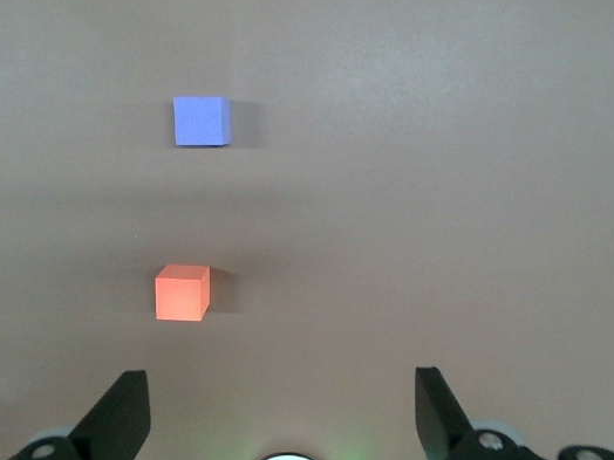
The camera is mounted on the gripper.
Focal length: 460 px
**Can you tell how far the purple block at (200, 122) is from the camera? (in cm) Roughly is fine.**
approximately 56 cm

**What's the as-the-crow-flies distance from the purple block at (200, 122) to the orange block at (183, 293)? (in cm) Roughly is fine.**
approximately 23 cm

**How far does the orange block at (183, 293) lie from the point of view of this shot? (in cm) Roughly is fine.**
approximately 62 cm

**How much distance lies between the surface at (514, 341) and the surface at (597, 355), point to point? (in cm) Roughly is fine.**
approximately 13 cm

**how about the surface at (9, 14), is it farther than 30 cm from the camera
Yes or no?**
yes

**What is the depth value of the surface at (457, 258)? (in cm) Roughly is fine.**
approximately 66 cm

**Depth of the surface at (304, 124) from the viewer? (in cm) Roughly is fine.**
approximately 62 cm

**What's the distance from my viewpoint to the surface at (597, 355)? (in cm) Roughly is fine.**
approximately 69 cm

